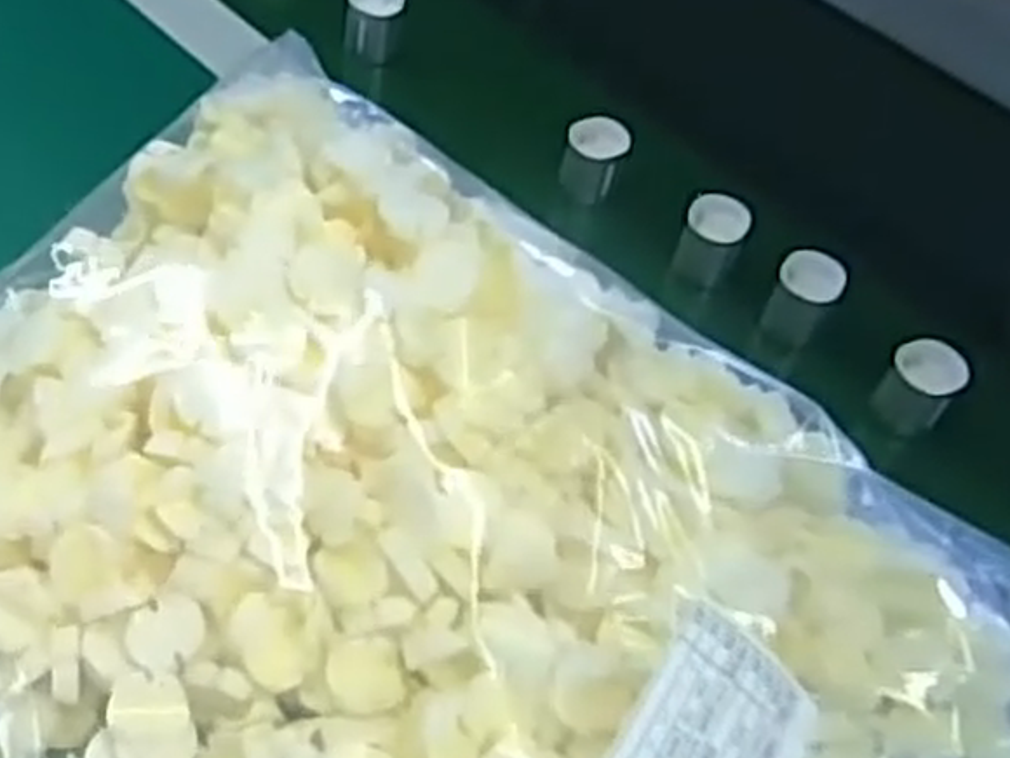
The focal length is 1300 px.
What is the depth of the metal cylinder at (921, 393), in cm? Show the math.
Edge pixels: (951, 345), (882, 425)
Physical size ≈ 4.8 cm
Size in the image = √((951 - 882)² + (425 - 345)²) = 106 px
Depth = focal length × physical size / size in the image = 1300 × 4.8 / 106 = 58.9 cm
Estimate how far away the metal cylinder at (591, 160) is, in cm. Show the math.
Edge pixels: (594, 115), (594, 206)
Physical size ≈ 4.7 cm
Size in the image = 206 - 115 = 91 px
Depth = focal length × physical size / size in the image = 1300 × 4.7 / 91 = 67.1 cm
